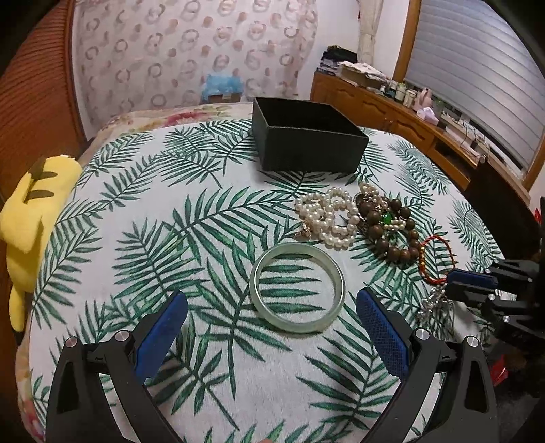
Q: In this picture, how far from the camera is the spot at (415, 155)? Tell me briefly.
A: The spot at (415, 155) is at a depth of 35.9 cm.
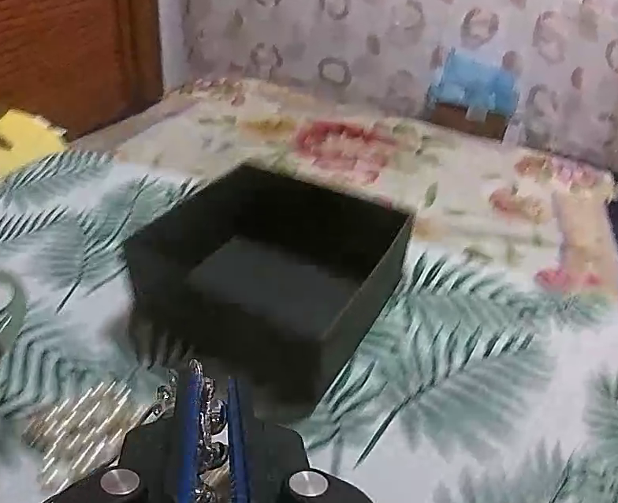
Q: In this picture, how far from the camera is the spot at (44, 410)? Tell me briefly.
A: The spot at (44, 410) is at a depth of 21.9 cm.
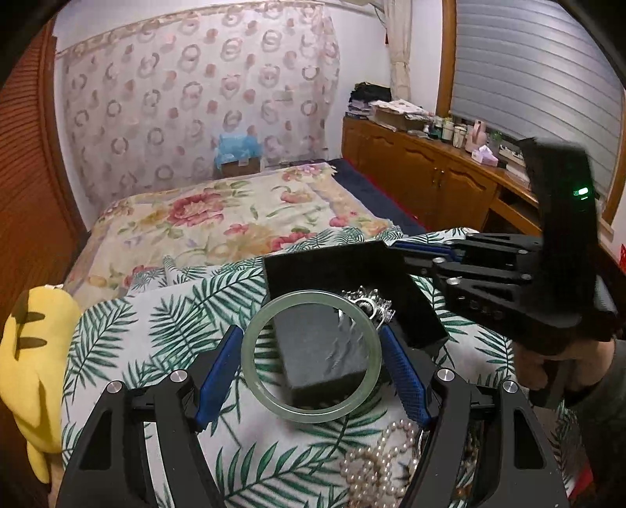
Q: In this picture, how far from the camera is the spot at (202, 268)? Tell me briefly.
A: The spot at (202, 268) is at a depth of 66.5 cm.
